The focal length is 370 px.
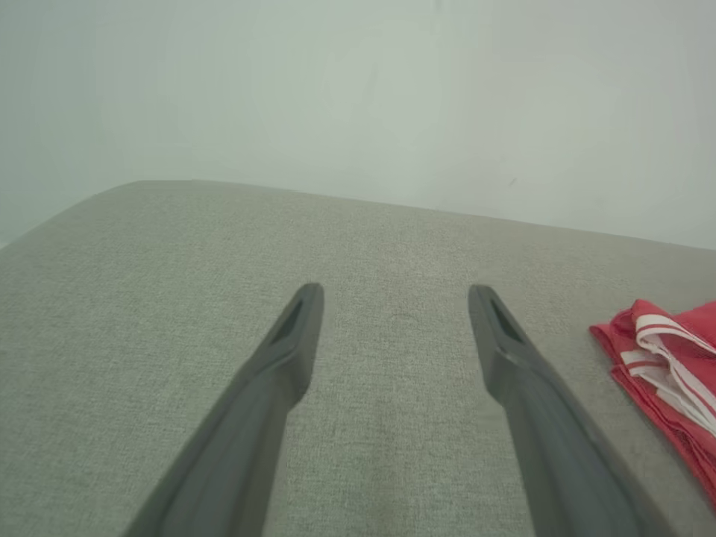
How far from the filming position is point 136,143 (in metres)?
0.630

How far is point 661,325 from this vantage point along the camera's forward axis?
0.214m

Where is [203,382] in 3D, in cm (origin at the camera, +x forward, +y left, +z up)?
(21.0, 8.9, -6.7)

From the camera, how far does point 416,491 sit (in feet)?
0.556

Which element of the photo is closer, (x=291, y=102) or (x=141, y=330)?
(x=141, y=330)

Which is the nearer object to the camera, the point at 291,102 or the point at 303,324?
the point at 303,324

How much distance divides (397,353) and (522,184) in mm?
522

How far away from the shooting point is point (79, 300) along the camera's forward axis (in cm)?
26.2

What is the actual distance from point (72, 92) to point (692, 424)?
0.852 metres

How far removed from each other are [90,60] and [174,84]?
12.9 cm

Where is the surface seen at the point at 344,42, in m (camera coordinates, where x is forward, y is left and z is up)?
(0.541, 0.020, 0.335)

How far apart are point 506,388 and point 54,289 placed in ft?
1.057

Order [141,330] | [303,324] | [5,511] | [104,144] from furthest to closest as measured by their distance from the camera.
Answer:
[104,144] → [141,330] → [5,511] → [303,324]

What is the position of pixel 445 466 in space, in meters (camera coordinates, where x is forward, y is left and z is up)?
(0.179, -0.046, -0.103)

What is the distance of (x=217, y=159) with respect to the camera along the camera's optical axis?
637 millimetres

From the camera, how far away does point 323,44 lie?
0.543 meters

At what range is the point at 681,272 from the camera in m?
0.370

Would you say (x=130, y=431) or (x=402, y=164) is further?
(x=402, y=164)

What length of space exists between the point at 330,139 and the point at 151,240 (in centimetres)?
36.5

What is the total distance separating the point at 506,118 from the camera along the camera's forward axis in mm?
578

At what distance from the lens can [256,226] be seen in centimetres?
36.6

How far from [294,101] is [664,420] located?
0.599m

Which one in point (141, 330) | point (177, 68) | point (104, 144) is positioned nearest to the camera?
point (141, 330)
